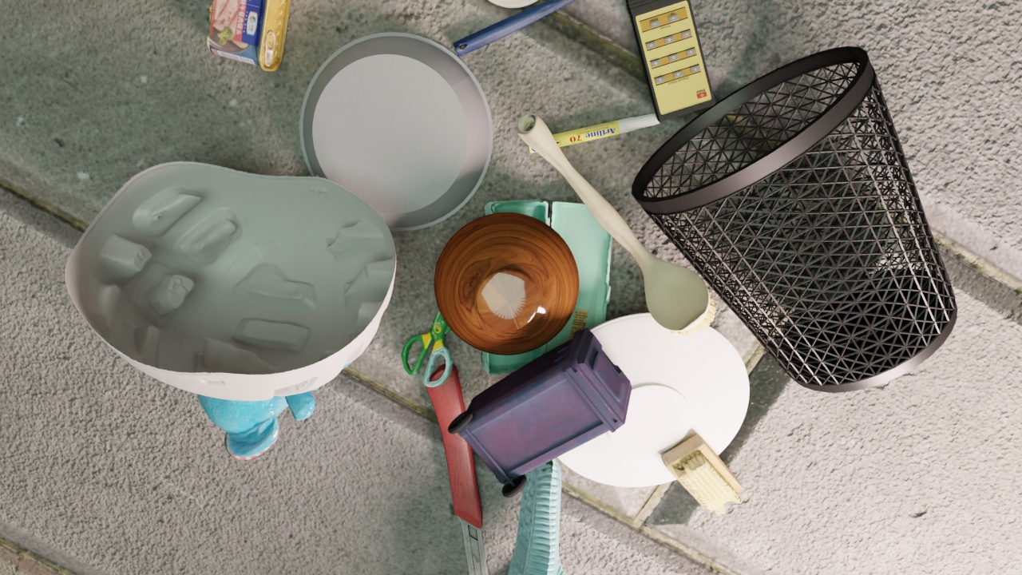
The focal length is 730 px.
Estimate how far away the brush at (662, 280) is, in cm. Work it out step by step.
Opposite edges: (517, 129), (711, 322)
Physical size parallel to the image plane ≈ 26.6 cm
Apparent size = √((711 - 517)² + (322 - 129)²) = 274 px
Distance = focal length × physical size / apparent size = 730 × 26.6 / 274 = 70.9 cm
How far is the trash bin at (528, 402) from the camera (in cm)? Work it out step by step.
Opposite edges: (479, 456), (619, 367)
Physical size parallel to the image plane ≈ 16.5 cm
Apparent size = √((619 - 479)² + (456 - 367)²) = 166 px
Distance = focal length × physical size / apparent size = 730 × 16.5 / 166 = 72.6 cm
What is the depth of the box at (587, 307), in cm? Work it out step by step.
Opposite edges: (510, 200), (510, 372)
Physical size parallel to the image plane ≈ 18.2 cm
Apparent size = 372 - 200 = 172 px
Distance = focal length × physical size / apparent size = 730 × 18.2 / 172 = 77.2 cm
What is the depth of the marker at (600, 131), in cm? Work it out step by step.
Opposite edges: (555, 141), (657, 118)
Physical size parallel to the image plane ≈ 10.6 cm
Apparent size = √((657 - 555)² + (141 - 118)²) = 105 px
Distance = focal length × physical size / apparent size = 730 × 10.6 / 105 = 73.7 cm
